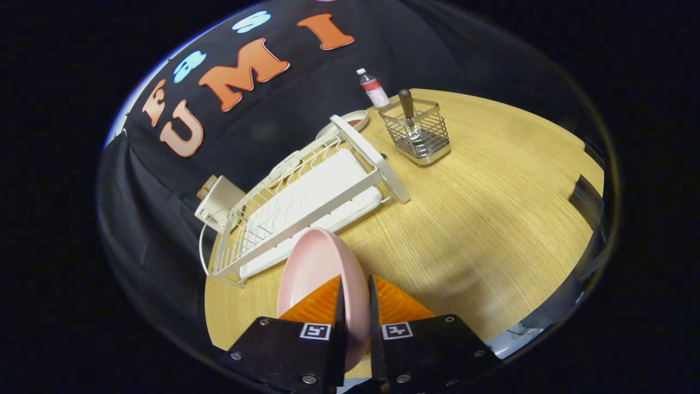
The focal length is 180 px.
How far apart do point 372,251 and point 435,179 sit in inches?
5.86

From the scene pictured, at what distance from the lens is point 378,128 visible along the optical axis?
474mm

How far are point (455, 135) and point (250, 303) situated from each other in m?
0.554

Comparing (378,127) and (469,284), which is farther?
(378,127)

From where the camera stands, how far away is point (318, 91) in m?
0.556

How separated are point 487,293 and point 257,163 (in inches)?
33.75

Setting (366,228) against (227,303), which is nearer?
(366,228)

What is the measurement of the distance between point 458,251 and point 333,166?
313 millimetres

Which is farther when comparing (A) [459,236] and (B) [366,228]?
(B) [366,228]

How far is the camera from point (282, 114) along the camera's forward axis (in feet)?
1.909

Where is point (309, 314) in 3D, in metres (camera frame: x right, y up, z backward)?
(-0.025, -0.073, -0.083)

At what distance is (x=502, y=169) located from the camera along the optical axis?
18.1 cm

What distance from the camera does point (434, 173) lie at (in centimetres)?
25.1

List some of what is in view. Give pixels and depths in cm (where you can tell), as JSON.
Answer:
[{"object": "wooden tabletop", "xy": [492, 219], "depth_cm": 15.8}, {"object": "white dish", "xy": [350, 121]}, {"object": "small bottle", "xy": [373, 87], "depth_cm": 44.4}, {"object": "white box", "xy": [219, 201], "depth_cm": 43.4}]

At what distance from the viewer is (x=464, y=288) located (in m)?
0.133

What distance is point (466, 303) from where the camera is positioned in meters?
0.119

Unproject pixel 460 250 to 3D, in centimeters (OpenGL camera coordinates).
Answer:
(11.4, -5.6, -16.1)

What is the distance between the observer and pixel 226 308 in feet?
0.904
